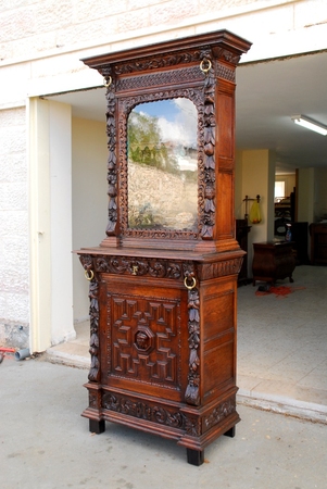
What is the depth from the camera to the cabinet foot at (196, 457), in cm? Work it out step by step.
Edge pixels: (195, 449), (195, 465)
True span across the view ~ 9.3 cm
Span in pixels = 465 - 449 = 16 px
Focal length ~ 500 px
Depth = focal length * true span / span in pixels = 500 * 9.3 / 16 = 290.6 cm
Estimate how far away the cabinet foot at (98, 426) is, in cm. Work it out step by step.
Edge pixels: (89, 426), (105, 426)
True span across the view ~ 10.3 cm
Span in pixels = 105 - 89 = 16 px
Depth = focal length * true span / span in pixels = 500 * 10.3 / 16 = 321.9 cm
